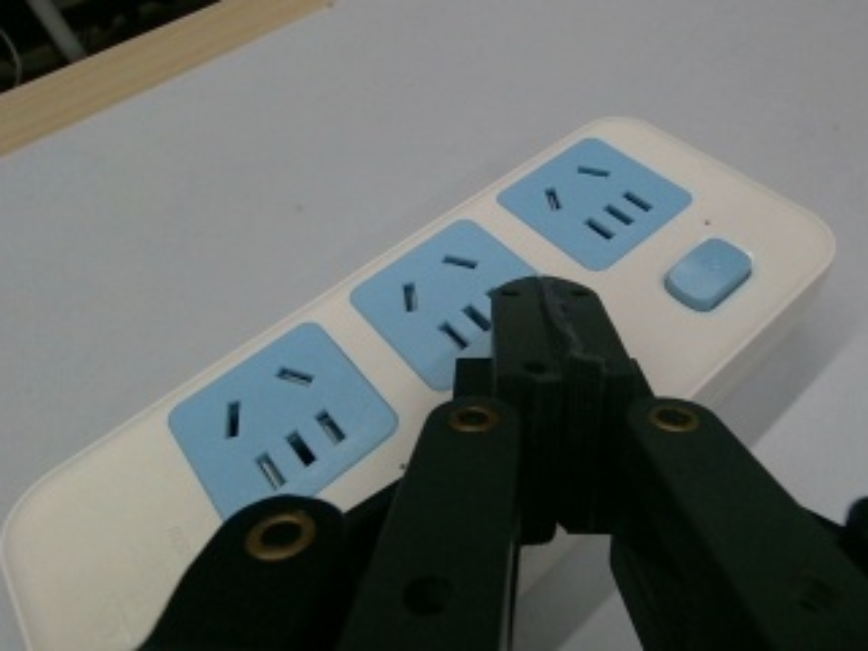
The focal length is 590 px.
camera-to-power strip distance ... 5.3 inches.
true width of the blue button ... 0.4 inches.
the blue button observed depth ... 4.8 inches.
